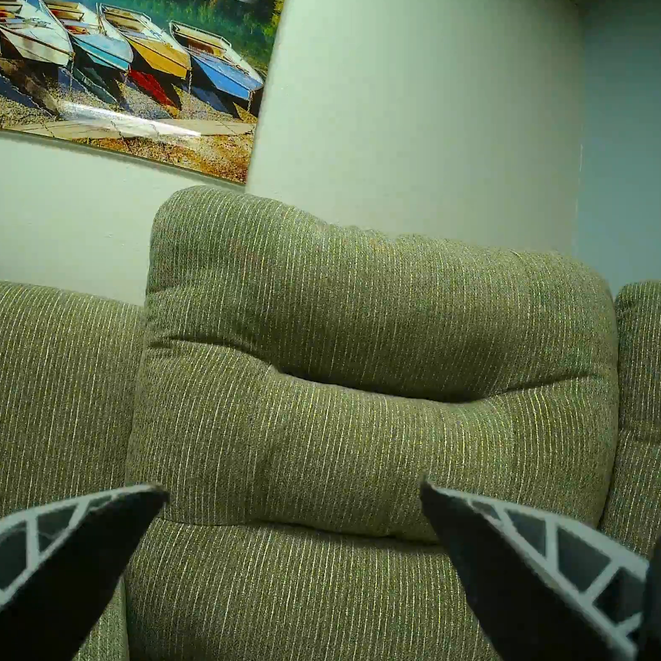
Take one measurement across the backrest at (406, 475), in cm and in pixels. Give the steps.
Physical size ≈ 62.1 cm
Opposite edges: (133, 427), (600, 509)
Apparent size = √((600 - 133)² + (509 - 427)²) = 474 px
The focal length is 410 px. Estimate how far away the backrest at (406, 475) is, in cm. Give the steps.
Depth = focal length · physical size / apparent size = 410 · 62.1 / 474 = 53.7 cm
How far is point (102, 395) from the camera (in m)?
0.581
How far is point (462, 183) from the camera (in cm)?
111.2
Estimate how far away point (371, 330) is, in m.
0.541
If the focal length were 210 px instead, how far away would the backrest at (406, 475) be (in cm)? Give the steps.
Depth = focal length · physical size / apparent size = 210 · 62.1 / 474 = 27.5 cm
